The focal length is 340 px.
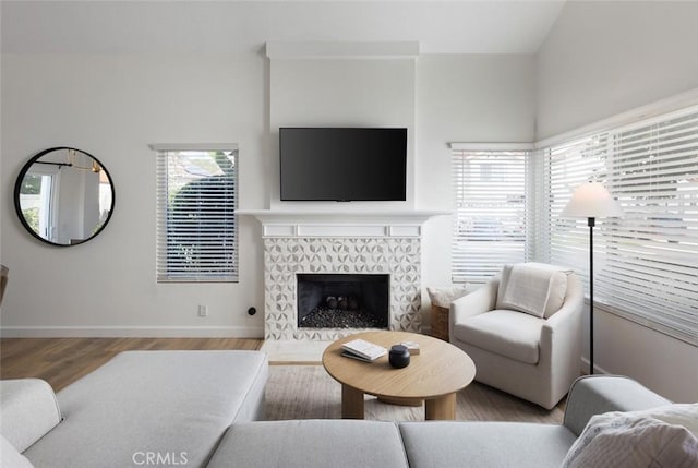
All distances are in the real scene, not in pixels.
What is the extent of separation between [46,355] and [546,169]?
196 inches

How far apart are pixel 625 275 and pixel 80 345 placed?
4.69 meters

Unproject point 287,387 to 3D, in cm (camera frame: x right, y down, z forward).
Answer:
(-44, 110, 240)

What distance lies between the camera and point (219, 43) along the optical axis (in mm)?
3248

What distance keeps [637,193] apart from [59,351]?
489 cm

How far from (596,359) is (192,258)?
3.70 metres

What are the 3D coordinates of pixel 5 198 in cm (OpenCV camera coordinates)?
(-347, -36, 340)

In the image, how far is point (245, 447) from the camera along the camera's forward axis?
3.56ft

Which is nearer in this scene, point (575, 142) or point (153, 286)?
point (575, 142)

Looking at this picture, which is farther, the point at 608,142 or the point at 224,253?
the point at 224,253

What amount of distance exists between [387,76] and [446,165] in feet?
3.44

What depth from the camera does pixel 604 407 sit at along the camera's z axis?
3.70 feet

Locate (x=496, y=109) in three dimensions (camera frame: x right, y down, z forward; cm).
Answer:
(150, -126, 341)

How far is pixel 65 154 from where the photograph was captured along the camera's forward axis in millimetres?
3361

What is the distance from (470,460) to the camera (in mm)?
1030

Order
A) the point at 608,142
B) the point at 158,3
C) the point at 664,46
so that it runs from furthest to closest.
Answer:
the point at 158,3
the point at 608,142
the point at 664,46

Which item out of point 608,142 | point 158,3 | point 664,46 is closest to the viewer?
point 664,46

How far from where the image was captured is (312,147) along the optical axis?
3.22 meters

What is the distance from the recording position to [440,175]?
3.45 metres

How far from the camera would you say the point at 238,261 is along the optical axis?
3430 mm

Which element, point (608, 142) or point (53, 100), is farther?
point (53, 100)

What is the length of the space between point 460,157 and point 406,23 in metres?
1.36

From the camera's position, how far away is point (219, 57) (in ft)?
10.9
